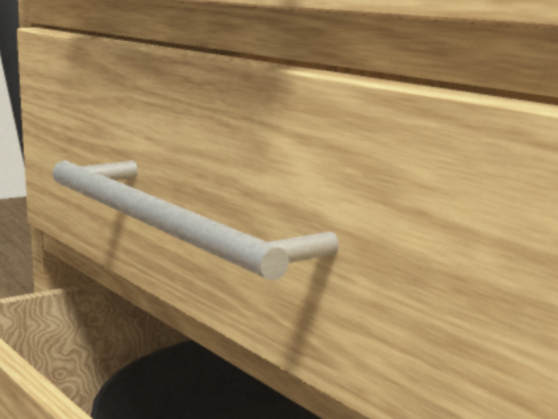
what depth is the surface at 217,360 at
Options: 65.6 centimetres | 97.5 centimetres
65.6 centimetres
Checking: how far is the surface at 413,258 from my camera right now?
Options: 13.8 centimetres | 20.9 centimetres | 31.6 centimetres
31.6 centimetres
The surface at 111,328 from the surface at 413,258, distance?
Options: 34.9 centimetres | 65.9 centimetres
34.9 centimetres
closer to camera: the surface at 62,200 or the surface at 111,328?
Options: the surface at 62,200 | the surface at 111,328
the surface at 62,200
Would the surface at 80,190 be farther from the viewpoint than the surface at 237,401?
Options: No | Yes
No
